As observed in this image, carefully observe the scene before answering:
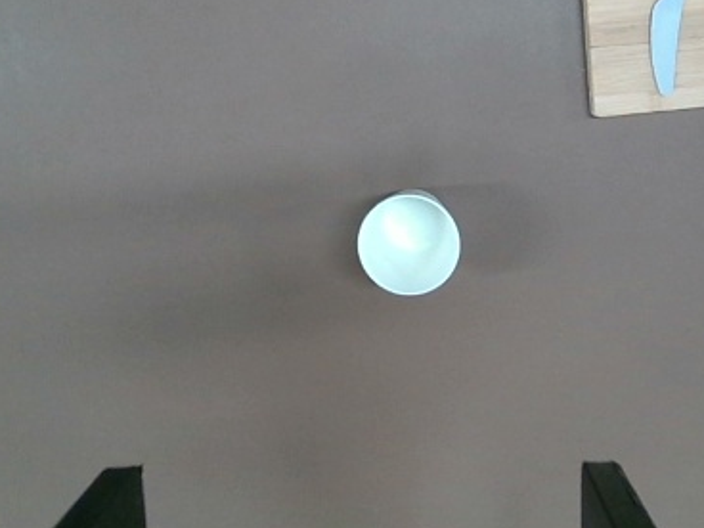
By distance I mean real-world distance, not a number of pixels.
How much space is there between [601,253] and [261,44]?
333 mm

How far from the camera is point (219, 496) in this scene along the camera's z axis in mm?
721

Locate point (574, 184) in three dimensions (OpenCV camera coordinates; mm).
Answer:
(186, -66, 601)

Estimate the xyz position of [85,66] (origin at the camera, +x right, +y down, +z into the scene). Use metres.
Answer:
(-0.222, -0.166, 0.625)

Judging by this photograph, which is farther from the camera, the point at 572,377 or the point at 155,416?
the point at 155,416

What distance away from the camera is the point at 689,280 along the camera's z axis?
0.610m

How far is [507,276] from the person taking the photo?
2.065 ft

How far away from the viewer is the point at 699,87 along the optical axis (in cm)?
55.5

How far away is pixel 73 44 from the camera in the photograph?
621 millimetres

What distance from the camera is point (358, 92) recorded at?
60.3cm

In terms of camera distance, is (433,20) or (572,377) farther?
(572,377)

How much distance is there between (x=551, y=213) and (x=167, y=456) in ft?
1.365

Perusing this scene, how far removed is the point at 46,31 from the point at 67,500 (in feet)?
1.422

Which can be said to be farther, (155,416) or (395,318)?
(155,416)

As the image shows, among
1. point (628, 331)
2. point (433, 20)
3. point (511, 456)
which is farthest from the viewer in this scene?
point (511, 456)

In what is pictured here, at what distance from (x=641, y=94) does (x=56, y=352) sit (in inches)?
21.96

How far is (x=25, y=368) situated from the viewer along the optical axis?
70.9 cm

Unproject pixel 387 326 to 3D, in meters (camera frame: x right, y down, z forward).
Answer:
(0.032, 0.053, 0.655)

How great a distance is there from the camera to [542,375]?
25.59 inches

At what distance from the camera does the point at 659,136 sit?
581 millimetres

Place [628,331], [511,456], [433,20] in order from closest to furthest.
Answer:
[433,20]
[628,331]
[511,456]

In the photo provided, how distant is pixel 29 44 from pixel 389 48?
11.86 inches

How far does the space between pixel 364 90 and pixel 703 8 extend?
0.274 m
